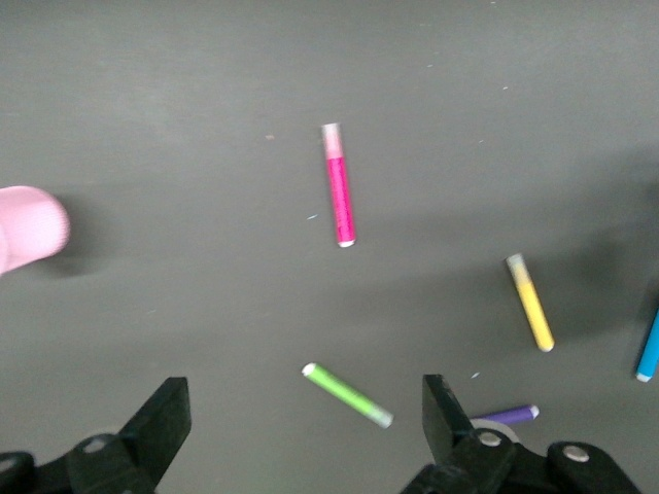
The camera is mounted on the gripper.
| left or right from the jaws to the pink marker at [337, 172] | Right |
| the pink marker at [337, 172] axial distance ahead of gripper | 0.275 meters |
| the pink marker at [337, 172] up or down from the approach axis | Up |
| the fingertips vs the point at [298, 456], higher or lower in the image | Higher |
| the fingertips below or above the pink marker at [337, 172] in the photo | Below |
